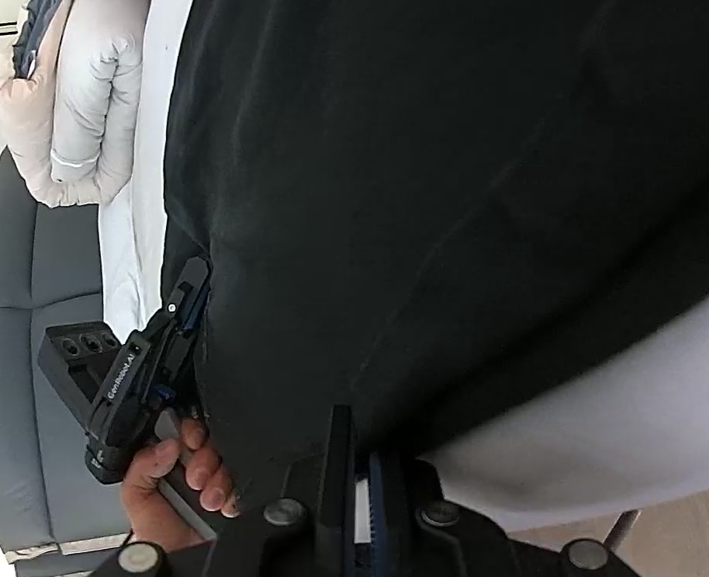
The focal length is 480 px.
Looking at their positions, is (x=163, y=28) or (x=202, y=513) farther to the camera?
(x=163, y=28)

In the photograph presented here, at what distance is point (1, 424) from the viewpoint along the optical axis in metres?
1.183

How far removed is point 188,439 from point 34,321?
1523 mm

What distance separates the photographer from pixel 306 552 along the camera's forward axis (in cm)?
7.1

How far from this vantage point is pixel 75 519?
1111 mm

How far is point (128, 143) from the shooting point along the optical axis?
118.0cm

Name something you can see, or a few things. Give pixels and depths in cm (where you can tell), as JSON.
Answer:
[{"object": "grey sofa", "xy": [26, 349], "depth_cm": 133.8}, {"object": "pants", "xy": [515, 67]}, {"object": "folded pale duvet", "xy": [79, 99], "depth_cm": 95.5}]

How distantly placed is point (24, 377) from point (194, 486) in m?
1.448

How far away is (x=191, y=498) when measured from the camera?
9.96 inches

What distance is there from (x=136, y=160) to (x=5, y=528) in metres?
1.174

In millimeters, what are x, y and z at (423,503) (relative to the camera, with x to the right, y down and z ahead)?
(13, 41, 85)

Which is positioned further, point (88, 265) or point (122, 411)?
point (88, 265)

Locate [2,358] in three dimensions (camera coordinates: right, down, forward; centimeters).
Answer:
(-119.7, 23.3, 129.3)

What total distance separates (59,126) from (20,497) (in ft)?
3.552

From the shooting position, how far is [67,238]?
1584mm

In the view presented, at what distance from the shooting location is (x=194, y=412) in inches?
10.73

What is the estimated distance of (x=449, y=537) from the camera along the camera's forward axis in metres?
0.071

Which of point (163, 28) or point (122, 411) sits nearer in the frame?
point (122, 411)
